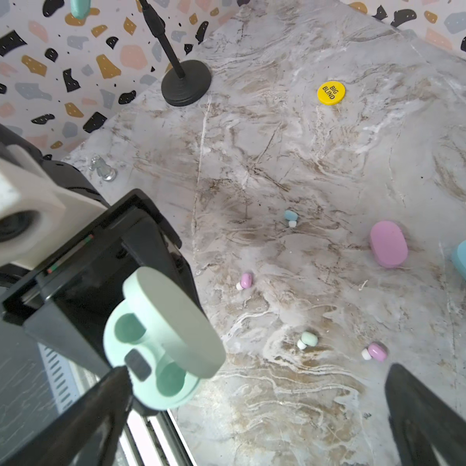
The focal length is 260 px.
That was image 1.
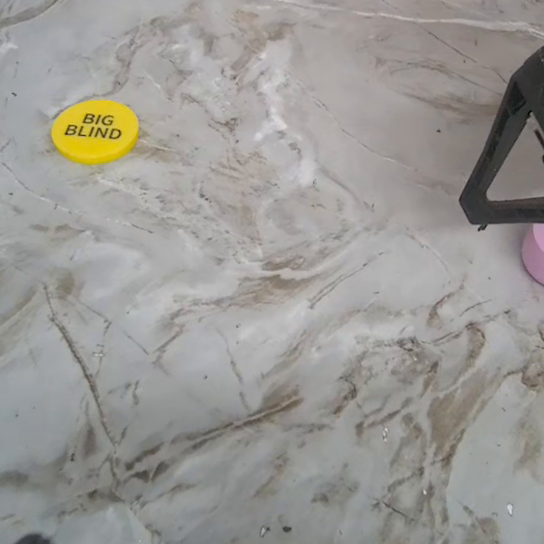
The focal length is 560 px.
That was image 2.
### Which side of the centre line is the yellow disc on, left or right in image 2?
left

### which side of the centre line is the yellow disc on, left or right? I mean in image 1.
right

